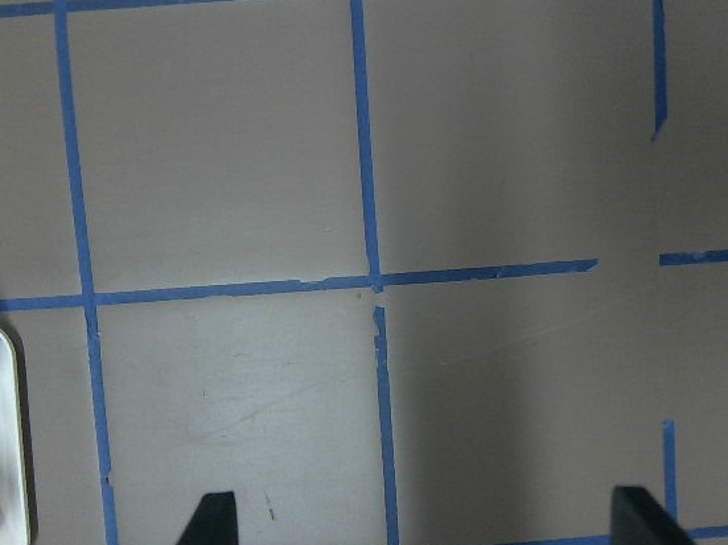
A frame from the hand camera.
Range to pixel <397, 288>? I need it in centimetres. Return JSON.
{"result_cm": 51.6}
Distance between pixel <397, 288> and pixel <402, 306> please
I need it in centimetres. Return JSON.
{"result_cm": 1.6}
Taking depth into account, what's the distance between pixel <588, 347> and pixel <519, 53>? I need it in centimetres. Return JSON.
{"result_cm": 25.2}
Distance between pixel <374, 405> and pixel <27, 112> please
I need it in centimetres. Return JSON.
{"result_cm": 37.7}
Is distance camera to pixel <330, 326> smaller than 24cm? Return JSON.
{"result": false}
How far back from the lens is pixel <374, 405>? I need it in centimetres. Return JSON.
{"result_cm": 52.2}
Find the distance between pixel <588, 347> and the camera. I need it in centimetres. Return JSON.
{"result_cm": 51.7}
